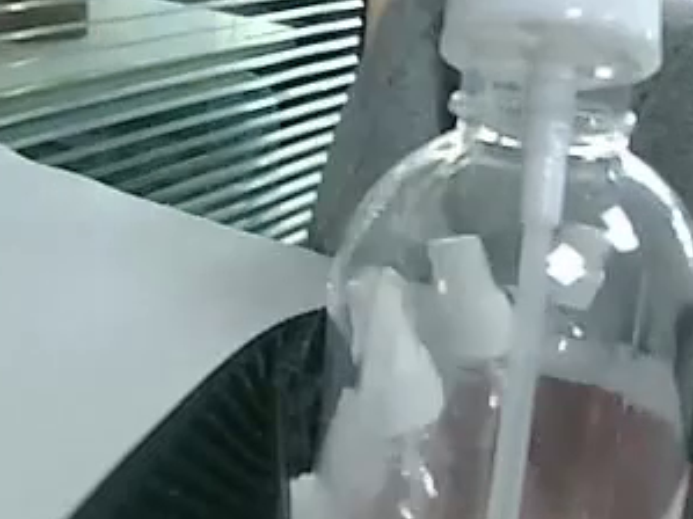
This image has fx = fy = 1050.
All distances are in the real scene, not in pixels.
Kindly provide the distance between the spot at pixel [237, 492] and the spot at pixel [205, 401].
Looks like 13 millimetres.
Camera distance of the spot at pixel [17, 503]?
Somewhere near 446 millimetres.
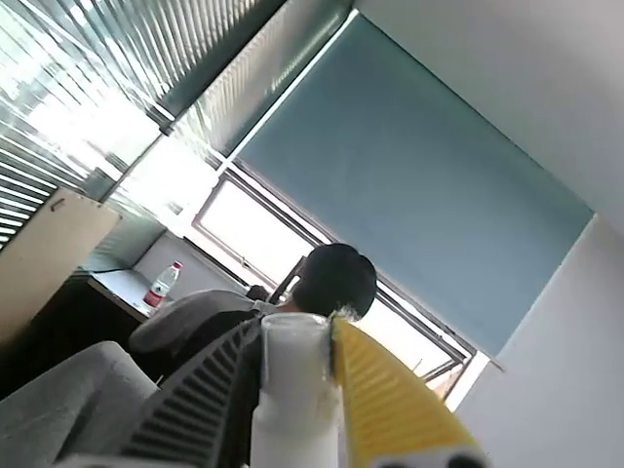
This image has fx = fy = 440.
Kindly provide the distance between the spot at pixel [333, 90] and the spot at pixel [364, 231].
Looks like 530 millimetres.
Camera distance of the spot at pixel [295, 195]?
Somewhere near 1630 millimetres.
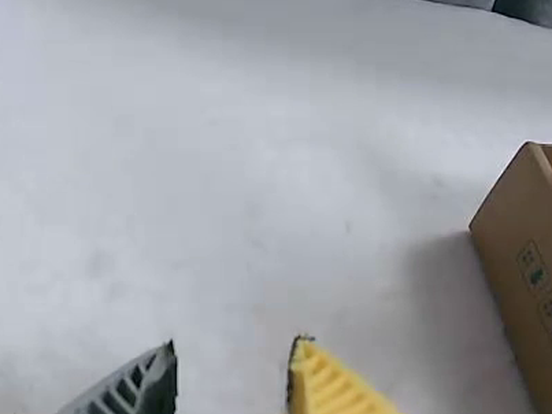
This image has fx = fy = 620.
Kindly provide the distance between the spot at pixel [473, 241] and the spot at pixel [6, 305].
Looks like 189 millimetres.
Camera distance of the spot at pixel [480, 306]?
Somewhere near 252 millimetres.
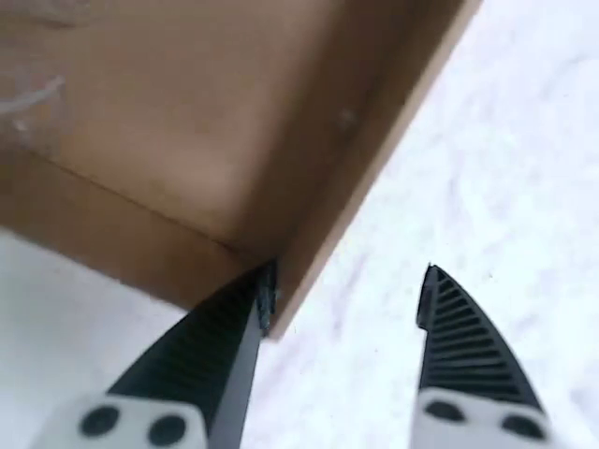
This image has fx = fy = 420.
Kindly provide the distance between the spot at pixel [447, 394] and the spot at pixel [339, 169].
Looks like 101 millimetres.
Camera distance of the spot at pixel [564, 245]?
Somewhere near 182 millimetres.
